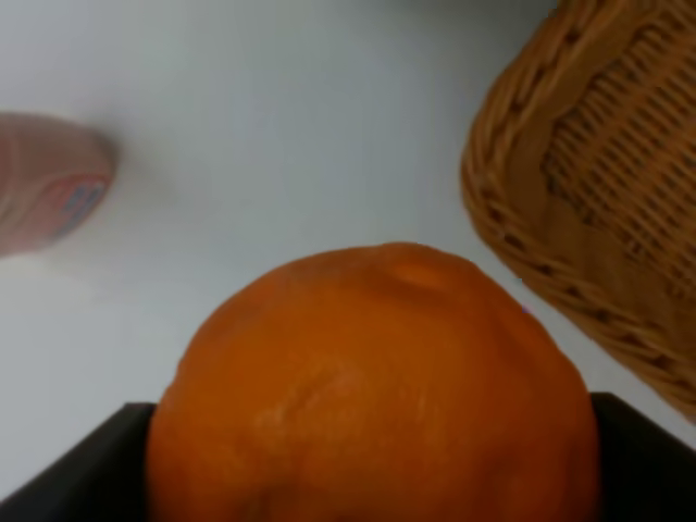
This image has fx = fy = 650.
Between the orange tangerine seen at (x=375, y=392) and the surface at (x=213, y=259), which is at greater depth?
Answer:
The surface at (x=213, y=259)
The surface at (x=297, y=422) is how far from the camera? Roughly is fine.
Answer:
8 cm
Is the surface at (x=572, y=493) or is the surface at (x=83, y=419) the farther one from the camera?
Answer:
The surface at (x=83, y=419)
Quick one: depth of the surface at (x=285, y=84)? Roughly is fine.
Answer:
25 cm
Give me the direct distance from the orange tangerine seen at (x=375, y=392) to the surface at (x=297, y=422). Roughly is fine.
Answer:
1 cm
